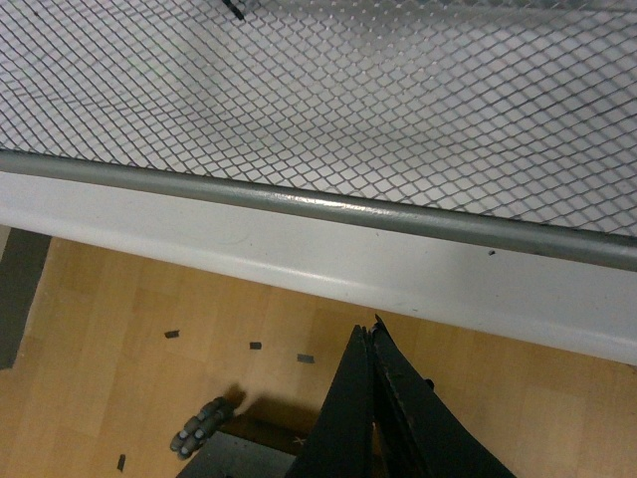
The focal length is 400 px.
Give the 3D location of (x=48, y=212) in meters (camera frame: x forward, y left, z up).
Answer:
(0.237, 0.164, 0.019)

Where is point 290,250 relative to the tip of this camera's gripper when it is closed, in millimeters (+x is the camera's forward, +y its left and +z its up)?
(101, 22, 19)

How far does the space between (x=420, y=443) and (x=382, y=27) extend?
0.201 meters

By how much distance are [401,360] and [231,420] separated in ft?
3.157

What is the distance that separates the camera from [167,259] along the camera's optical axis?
217mm

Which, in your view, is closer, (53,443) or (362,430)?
(362,430)

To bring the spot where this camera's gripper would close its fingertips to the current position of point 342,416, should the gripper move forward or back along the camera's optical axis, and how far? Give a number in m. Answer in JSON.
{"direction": "back", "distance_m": 0.031}

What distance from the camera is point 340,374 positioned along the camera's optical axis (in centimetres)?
8.0

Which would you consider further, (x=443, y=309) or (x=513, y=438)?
(x=513, y=438)

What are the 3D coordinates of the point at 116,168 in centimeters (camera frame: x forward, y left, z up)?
(11.9, 6.1, 2.3)

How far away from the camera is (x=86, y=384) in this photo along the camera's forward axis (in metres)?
1.021

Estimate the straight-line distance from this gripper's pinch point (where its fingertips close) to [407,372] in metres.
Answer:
0.023

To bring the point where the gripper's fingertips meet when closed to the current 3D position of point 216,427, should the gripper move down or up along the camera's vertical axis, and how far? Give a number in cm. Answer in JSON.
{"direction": "down", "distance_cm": 41.2}

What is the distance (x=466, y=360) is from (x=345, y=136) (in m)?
0.798

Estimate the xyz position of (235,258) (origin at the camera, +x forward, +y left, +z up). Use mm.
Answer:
(207, 44, -8)

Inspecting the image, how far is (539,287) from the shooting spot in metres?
0.173

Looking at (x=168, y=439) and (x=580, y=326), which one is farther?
(x=168, y=439)

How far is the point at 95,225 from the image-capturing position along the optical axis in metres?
0.229

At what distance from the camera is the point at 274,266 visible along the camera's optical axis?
202 mm

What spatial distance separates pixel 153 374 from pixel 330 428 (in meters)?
1.053

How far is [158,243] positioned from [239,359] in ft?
2.586

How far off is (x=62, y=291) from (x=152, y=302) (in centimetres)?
27.3

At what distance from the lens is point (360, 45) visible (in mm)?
205

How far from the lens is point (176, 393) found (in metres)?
0.971

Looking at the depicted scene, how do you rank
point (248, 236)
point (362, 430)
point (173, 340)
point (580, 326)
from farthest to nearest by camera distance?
point (173, 340)
point (248, 236)
point (580, 326)
point (362, 430)

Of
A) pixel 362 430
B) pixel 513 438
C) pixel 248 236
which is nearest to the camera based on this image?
pixel 362 430

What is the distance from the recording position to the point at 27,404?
105.1 cm
